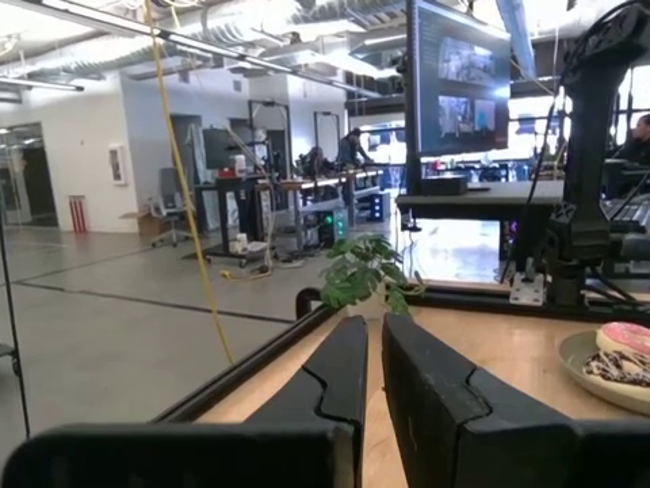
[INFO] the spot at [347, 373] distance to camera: 0.07m
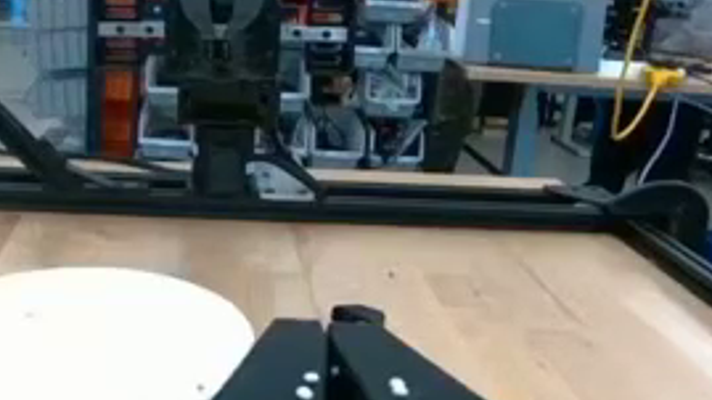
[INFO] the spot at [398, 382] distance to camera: 0.08m
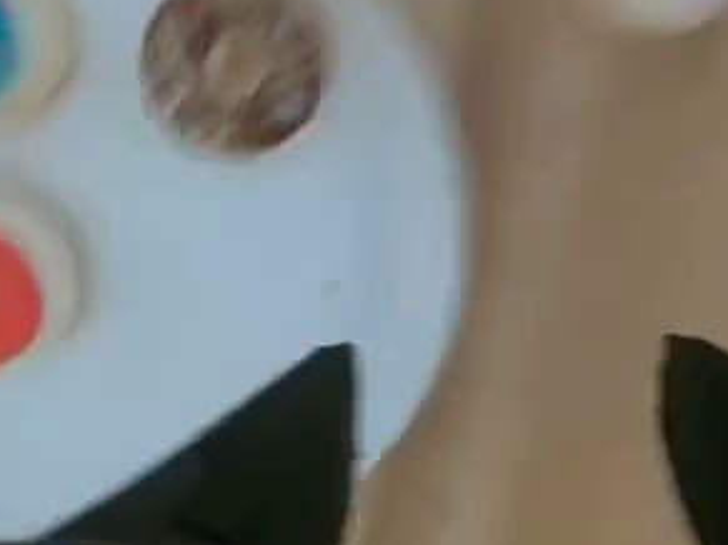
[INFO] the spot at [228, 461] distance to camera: 0.07m
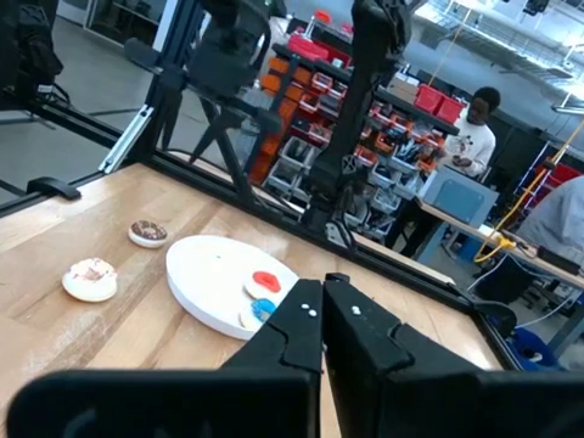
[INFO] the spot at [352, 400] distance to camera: 0.07m
